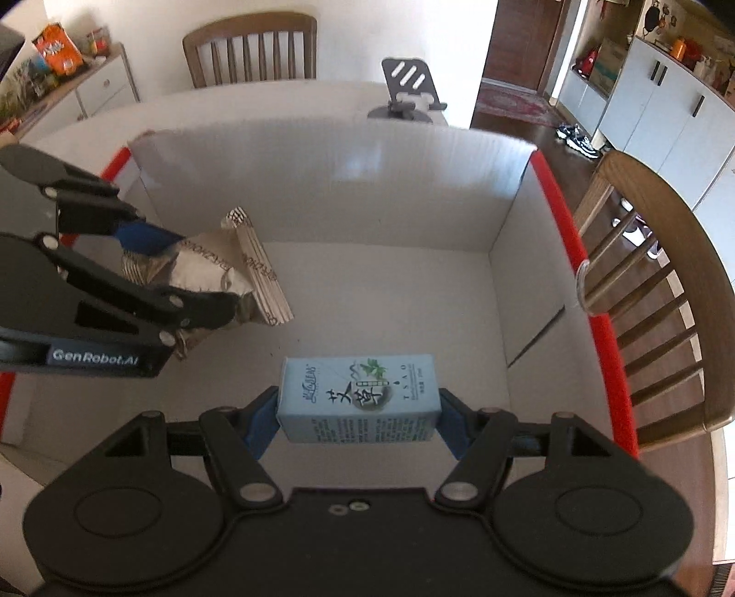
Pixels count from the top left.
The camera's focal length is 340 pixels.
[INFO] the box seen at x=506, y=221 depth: 22 centimeters
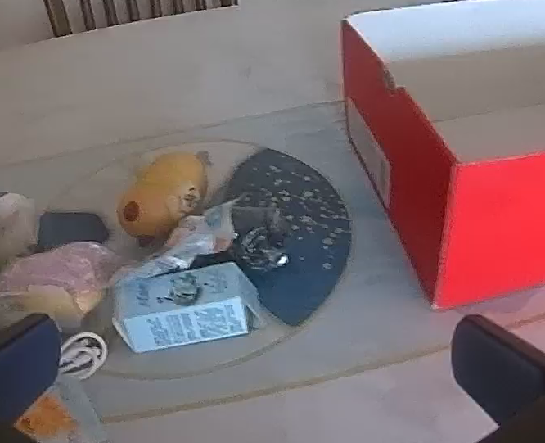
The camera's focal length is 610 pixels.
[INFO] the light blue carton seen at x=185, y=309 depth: 34 centimeters
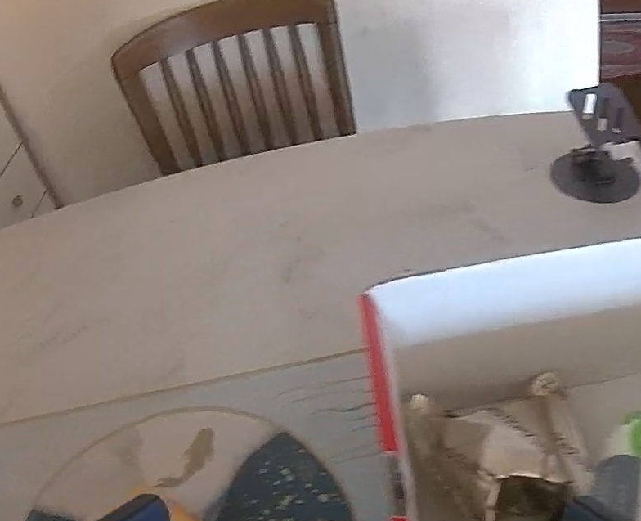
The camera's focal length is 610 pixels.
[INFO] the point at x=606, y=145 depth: 44 centimeters
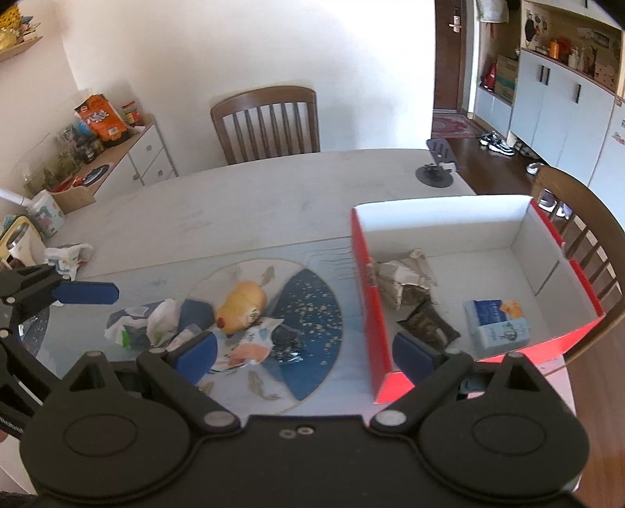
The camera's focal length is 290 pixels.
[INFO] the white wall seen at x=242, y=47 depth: 90 centimeters
